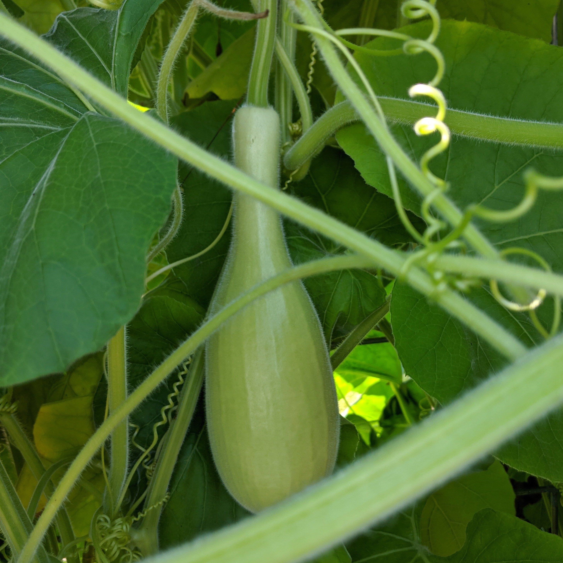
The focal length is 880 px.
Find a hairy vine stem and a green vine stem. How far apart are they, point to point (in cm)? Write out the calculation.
Hairy vine stem: pixel (114, 404), depth ≈ 60.7 cm
Green vine stem: pixel (170, 457), depth ≈ 65.6 cm
Gap in the image plane ≈ 5.7 cm
Depth gap = 65.6 - 60.7 = 4.9 cm
Distance = √(gap in the image plane² + depth gap²) = √(5.7² + 4.9²) = 7.5 cm
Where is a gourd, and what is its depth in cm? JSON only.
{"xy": [267, 351], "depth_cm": 58.6}
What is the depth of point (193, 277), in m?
0.716
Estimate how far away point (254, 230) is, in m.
0.622
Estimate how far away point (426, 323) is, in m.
0.628
